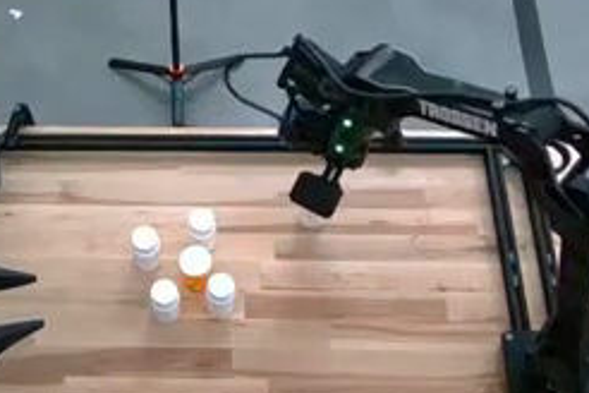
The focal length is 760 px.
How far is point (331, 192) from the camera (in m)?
0.974
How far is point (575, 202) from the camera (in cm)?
72.1
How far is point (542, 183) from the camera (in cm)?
72.7
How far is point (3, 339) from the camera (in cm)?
86.1
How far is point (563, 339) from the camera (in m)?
0.895
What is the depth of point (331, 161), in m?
0.988
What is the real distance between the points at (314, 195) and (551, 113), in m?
0.315
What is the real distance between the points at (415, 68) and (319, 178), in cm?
20.6
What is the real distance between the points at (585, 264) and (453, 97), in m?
0.224
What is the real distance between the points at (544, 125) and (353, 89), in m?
0.203
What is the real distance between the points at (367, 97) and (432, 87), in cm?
6.9
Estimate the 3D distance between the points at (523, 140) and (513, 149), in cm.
1.9
